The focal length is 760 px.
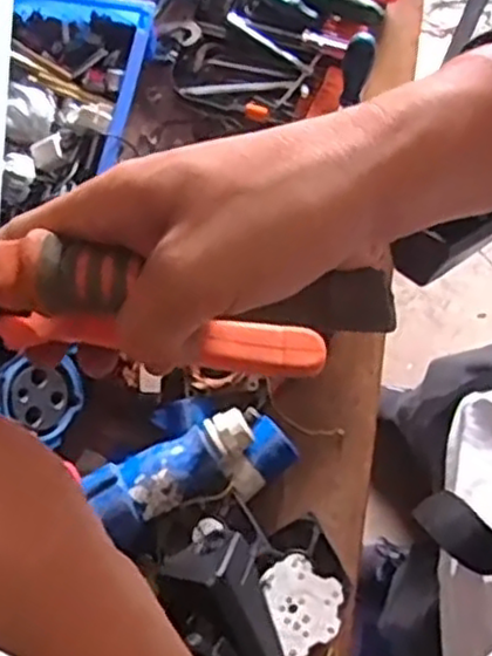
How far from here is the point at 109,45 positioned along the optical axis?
2.858ft

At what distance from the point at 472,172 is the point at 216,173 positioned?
0.289ft

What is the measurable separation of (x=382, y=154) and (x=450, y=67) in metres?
0.050

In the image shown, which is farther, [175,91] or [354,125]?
[175,91]

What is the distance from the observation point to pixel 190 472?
73.0 centimetres

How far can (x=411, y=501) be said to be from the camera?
1.460 m

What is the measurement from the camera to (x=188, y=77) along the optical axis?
2.947ft

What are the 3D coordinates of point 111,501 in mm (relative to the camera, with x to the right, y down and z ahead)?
(-117, 146, 710)

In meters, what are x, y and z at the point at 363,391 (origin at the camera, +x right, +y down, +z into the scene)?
(0.127, 0.063, 0.837)

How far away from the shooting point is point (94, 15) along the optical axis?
866 millimetres

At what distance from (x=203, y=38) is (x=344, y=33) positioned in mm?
176

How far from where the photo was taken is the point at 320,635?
27.73 inches

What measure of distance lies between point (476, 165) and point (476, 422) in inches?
14.77

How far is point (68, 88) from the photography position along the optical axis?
84.8cm

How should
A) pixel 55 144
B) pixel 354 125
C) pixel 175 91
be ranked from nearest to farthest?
1. pixel 354 125
2. pixel 55 144
3. pixel 175 91

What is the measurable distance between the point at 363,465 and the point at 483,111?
625 mm

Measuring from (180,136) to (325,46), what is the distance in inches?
8.22

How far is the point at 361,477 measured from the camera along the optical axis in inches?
32.02

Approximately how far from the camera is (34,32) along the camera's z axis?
85.8 centimetres

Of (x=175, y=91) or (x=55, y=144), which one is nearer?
(x=55, y=144)

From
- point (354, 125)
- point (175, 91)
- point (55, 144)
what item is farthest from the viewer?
point (175, 91)

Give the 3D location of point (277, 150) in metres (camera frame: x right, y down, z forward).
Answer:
(0.009, -0.052, 0.217)
